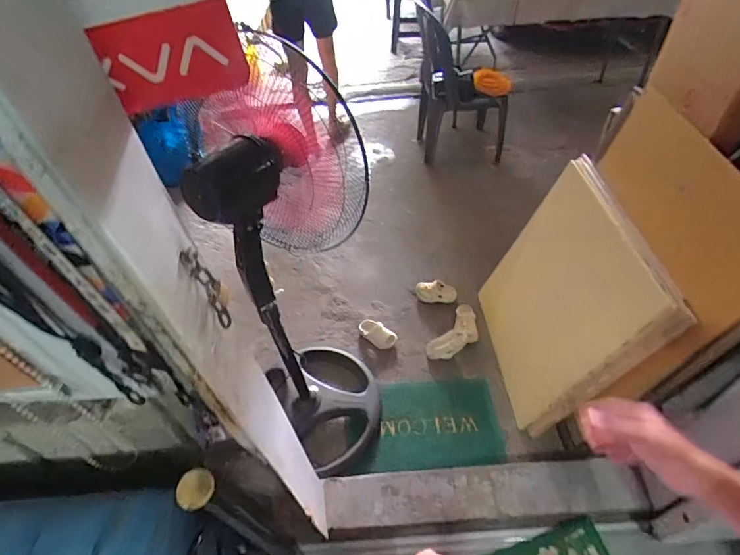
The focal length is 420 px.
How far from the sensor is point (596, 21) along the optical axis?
203.0 centimetres

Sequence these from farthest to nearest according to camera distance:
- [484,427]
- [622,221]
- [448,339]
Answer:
1. [448,339]
2. [484,427]
3. [622,221]

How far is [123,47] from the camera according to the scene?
1.258 feet

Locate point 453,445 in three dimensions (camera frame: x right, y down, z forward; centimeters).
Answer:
(28.0, 56.2, 141.8)

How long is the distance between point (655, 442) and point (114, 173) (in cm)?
62.7

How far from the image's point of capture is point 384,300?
6.385 feet

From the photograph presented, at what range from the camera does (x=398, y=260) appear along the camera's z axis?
86.43 inches

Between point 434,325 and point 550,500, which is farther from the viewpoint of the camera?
point 434,325

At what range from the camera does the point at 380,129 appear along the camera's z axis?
2.820 m

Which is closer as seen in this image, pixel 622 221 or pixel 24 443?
pixel 24 443

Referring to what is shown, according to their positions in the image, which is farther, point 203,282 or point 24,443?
point 24,443

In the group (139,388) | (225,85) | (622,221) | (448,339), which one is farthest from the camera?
(448,339)

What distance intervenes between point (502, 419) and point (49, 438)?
125.5cm

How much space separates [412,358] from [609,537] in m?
0.795

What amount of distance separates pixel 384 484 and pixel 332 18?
240.9 centimetres

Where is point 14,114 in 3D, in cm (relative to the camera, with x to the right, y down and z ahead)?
(-22.4, -10.3, 26.8)

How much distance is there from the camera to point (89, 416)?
25.27 inches

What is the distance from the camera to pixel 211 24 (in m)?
0.385

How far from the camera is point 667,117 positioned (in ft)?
3.772

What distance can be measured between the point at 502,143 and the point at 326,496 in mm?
2090

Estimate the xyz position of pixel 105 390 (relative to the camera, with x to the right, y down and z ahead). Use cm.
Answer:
(-39.0, 16.8, 62.6)

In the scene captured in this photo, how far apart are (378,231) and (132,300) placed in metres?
1.825

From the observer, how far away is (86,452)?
0.710m
